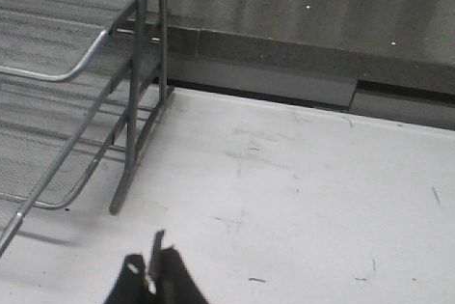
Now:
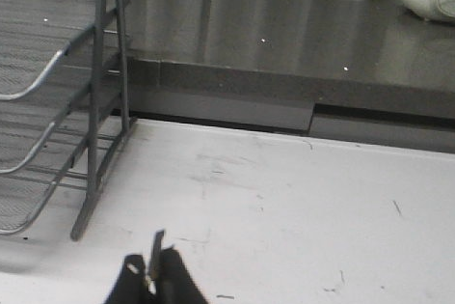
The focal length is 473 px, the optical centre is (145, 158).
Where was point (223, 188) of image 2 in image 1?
[258, 166]
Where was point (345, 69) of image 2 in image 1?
[393, 43]
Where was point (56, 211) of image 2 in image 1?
[95, 183]
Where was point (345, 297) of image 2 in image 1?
[376, 285]
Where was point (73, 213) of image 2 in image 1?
[112, 187]
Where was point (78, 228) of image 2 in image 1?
[116, 202]
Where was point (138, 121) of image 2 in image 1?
[175, 90]
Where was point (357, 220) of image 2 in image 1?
[393, 205]
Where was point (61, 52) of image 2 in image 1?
[104, 32]
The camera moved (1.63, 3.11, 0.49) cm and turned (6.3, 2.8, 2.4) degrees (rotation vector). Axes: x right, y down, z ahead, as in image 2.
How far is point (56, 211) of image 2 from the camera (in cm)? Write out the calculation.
Same point in image 1: (95, 183)
Lens distortion: small
Corrected for the turn = (95, 183) rotated by (-6.3, -2.8, -2.4) degrees = (73, 239)
Shift in y = 239 − 211 = 28 px
Pixels from centre = 239 − 158 = 81 px
Depth = (focal length × move down − pixels from centre × move ahead) / shift = (473 × 3.11 − 81 × 0.49) / 28 = (1471.03 − 39.69) / 28 = 1431.34 / 28 = 51.1 cm
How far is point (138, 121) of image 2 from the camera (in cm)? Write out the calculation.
Same point in image 1: (175, 90)
Lens distortion: small
Corrected for the turn = (175, 90) rotated by (-6.3, -2.8, -2.4) degrees = (150, 142)
Shift in y = 142 − 121 = 21 px
Pixels from centre = 142 − 158 = -16 px
Depth = (focal length × move down − pixels from centre × move ahead) / shift = (473 × 3.11 − (-16) × 0.49) / 21 = (1471.03 − (-7.84)) / 21 = 1478.87 / 21 = 70.4 cm
